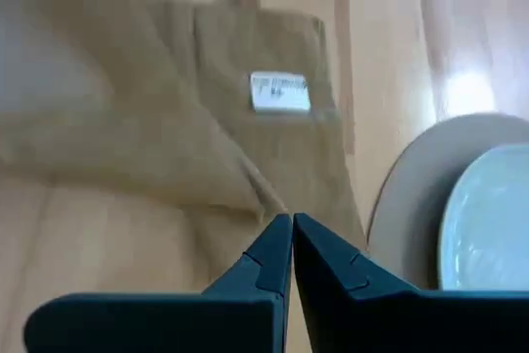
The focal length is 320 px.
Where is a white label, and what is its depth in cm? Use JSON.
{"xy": [279, 93], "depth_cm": 27.2}
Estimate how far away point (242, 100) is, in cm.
26.2
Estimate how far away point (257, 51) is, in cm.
28.0
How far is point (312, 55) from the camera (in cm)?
29.5
